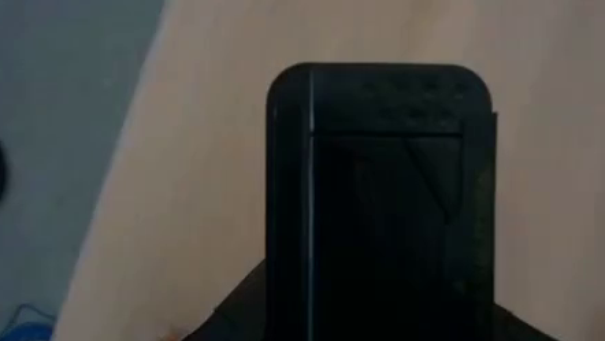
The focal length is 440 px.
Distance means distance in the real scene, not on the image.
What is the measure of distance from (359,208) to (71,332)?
6.58 inches

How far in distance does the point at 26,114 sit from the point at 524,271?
1291 millimetres

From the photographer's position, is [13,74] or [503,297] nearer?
[503,297]

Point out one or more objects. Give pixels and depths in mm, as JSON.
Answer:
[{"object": "dark square tin", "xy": [381, 211], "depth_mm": 62}]

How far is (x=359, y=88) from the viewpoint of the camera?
6.4 cm

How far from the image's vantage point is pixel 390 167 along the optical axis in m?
0.062

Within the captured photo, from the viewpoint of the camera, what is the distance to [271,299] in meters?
0.064

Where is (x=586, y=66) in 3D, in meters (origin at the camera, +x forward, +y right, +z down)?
(0.307, 0.198, -0.072)

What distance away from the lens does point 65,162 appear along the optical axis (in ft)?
3.862

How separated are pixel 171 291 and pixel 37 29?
131.5 centimetres

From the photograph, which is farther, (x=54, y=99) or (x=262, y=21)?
(x=54, y=99)

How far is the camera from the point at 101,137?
1172mm

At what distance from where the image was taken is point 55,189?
1.171 metres

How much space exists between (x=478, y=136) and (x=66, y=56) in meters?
1.353

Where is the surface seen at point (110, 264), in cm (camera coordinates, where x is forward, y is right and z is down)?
(18.0, -7.9, 3.9)

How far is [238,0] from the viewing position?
0.183 m

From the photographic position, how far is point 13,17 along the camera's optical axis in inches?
48.94

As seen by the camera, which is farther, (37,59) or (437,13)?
(37,59)
